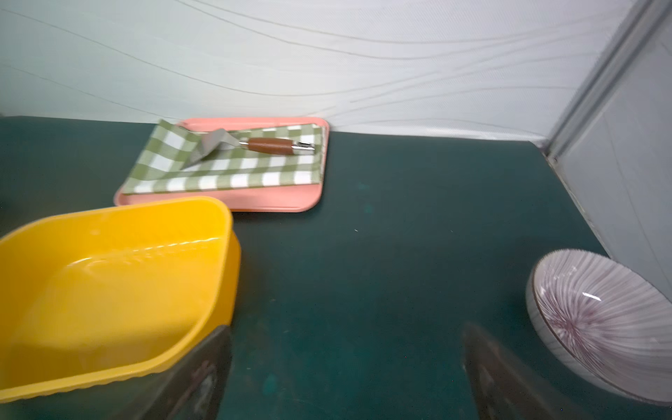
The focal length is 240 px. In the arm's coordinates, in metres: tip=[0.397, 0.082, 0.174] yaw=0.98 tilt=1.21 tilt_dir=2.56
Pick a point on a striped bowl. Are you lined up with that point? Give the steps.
Striped bowl: at (599, 324)
Spot straight below the gripper: (343, 397)
Gap right in the image ≈ 0.255 m
Gap up in the image ≈ 0.053 m
Image right, in the arm's axes = (cos(yaw), sin(yaw)) = (cos(0.98), sin(0.98)) = (0.557, 0.830)
Image up, in the arm's axes = (-sin(yaw), cos(yaw)) = (-0.830, 0.557)
Move = gap right · image right + gap up · image up = 0.255 · (0.557, 0.830) + 0.053 · (-0.830, 0.557) = (0.098, 0.241) m
Goal = tip + move = (0.397, 0.082) + (0.098, 0.241) = (0.495, 0.323) m
Distance to move = √(0.098² + 0.241²) = 0.260 m
Lined up (within 0.02 m)? 0.260 ≥ 0.02, so no
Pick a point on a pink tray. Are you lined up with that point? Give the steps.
Pink tray: at (268, 201)
Spot straight below the gripper: (343, 397)
Gap right in the image ≈ -0.114 m
Gap up in the image ≈ 0.221 m
Image right, in the arm's axes = (cos(yaw), sin(yaw)) = (cos(0.98), sin(0.98)) = (0.557, 0.830)
Image up, in the arm's axes = (-sin(yaw), cos(yaw)) = (-0.830, 0.557)
Move = gap right · image right + gap up · image up = -0.114 · (0.557, 0.830) + 0.221 · (-0.830, 0.557) = (-0.247, 0.028) m
Goal = tip + move = (0.397, 0.082) + (-0.247, 0.028) = (0.150, 0.110) m
Distance to move = √((-0.247)² + 0.028²) = 0.249 m
Lined up (within 0.02 m)? 0.249 ≥ 0.02, so no
